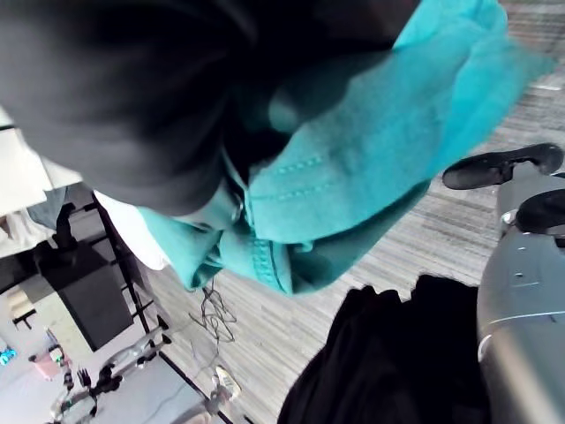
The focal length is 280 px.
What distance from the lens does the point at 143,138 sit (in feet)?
0.235

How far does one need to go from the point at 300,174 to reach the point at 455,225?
767 millimetres

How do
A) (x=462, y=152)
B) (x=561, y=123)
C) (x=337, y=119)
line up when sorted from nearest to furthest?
(x=337, y=119) → (x=462, y=152) → (x=561, y=123)

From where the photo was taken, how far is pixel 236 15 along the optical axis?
6.1cm

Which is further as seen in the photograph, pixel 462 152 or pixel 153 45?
pixel 462 152

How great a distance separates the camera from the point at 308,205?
0.090 meters

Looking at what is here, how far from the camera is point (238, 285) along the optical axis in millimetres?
1182

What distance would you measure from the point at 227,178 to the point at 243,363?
1.518 m

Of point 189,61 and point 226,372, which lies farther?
point 226,372

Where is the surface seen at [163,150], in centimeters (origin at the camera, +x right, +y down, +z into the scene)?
(-3.0, -2.1, 7.5)

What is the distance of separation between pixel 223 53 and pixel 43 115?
4.5cm

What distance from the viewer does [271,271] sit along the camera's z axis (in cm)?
10.1

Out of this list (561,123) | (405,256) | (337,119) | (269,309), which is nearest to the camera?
(337,119)

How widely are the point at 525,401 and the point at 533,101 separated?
637 mm

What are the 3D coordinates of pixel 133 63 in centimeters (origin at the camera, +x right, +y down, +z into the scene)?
(-3.2, -3.8, 6.4)

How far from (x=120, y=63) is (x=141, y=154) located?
21 mm

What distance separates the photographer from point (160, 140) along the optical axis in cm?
7.4

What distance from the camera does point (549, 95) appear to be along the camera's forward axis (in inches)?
20.09

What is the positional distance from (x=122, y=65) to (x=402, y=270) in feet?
2.893

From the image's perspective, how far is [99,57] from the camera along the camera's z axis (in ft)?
0.190

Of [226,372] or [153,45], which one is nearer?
[153,45]

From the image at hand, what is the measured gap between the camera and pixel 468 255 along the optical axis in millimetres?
718

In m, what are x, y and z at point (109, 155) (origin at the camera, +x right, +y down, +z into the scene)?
(-0.043, -0.019, 0.073)
